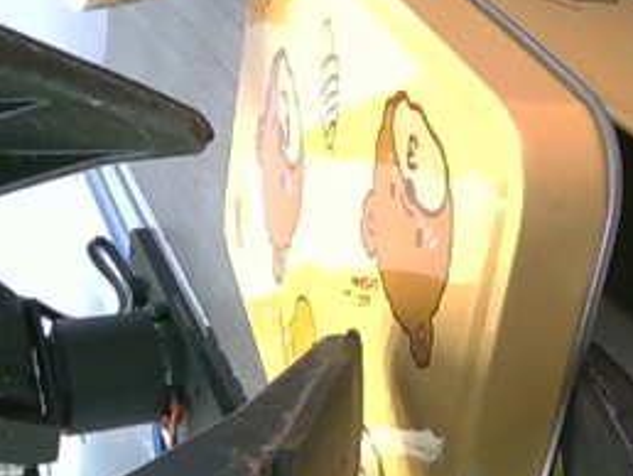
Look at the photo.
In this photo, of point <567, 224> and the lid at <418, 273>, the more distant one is the lid at <418, 273>.
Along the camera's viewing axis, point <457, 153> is 0.13 m out.
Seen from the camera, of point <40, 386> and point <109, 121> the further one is point <40, 386>.
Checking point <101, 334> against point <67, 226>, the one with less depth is point <101, 334>.
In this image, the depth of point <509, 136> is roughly 0.12 m.
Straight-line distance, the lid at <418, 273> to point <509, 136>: 0.03 m.
